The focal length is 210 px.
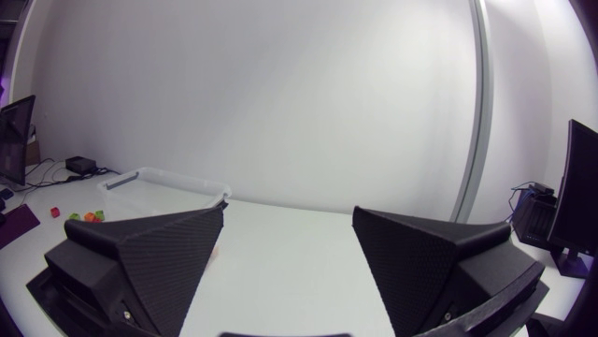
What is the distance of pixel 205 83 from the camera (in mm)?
733

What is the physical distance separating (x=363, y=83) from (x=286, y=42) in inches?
12.30

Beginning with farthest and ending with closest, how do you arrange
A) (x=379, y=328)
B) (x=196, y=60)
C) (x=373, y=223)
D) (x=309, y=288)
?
(x=196, y=60)
(x=309, y=288)
(x=379, y=328)
(x=373, y=223)

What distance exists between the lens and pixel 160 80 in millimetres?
737

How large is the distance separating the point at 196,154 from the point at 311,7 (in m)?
0.728

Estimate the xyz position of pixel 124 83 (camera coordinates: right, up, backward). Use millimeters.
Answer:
(-797, 355, -747)

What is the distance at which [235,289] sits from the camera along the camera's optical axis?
1.187ft

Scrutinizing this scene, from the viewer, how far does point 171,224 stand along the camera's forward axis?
0.060m

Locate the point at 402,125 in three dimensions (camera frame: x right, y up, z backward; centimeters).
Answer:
(42.2, 12.0, -71.9)

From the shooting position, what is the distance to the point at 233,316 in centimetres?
29.1

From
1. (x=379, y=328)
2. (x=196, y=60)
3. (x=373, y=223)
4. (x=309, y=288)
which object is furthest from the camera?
(x=196, y=60)

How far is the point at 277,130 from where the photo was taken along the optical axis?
2.476ft

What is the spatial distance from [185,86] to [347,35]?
64.9cm

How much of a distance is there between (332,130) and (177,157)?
62.8 cm

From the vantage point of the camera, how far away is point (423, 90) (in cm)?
68.3

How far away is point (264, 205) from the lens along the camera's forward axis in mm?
788

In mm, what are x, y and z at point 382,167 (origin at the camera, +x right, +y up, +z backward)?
(351, -36, -757)

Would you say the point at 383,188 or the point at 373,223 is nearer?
the point at 373,223

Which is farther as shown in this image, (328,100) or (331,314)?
(328,100)

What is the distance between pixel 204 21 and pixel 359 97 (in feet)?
2.232

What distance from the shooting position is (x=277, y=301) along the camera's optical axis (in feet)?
1.132

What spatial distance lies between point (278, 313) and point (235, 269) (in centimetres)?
15.4
